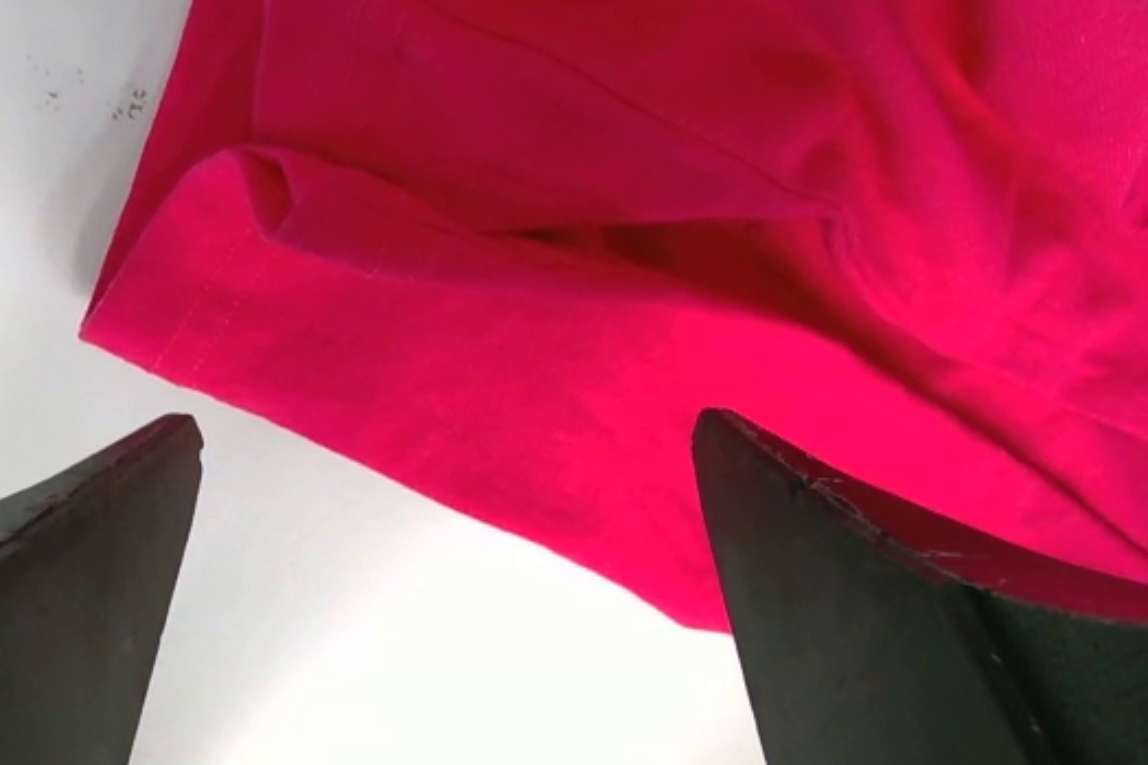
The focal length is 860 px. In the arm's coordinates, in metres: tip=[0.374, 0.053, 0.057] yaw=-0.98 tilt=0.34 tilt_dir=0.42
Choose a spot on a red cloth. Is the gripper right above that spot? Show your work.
Red cloth: at (590, 119)
Spot straight below the gripper: (435, 328)
Offset right in the image ≈ 0.027 m
Offset up in the image ≈ 0.047 m
Image right, in the arm's axes = (cos(yaw), sin(yaw)) = (cos(-0.98), sin(-0.98)) = (0.557, -0.830)
Image up, in the arm's axes = (-sin(yaw), cos(yaw)) = (0.830, 0.557)
Move = offset right × image right + offset up × image up = 0.027 × (0.557, -0.830) + 0.047 × (0.830, 0.557) = (0.054, 0.004) m
Goal = tip + move = (0.374, 0.053) + (0.054, 0.004) = (0.428, 0.057) m
Length of the move = √(0.054² + 0.004²) = 0.054 m
Lined up (within 0.02 m)? 0.054 ≥ 0.02, so no
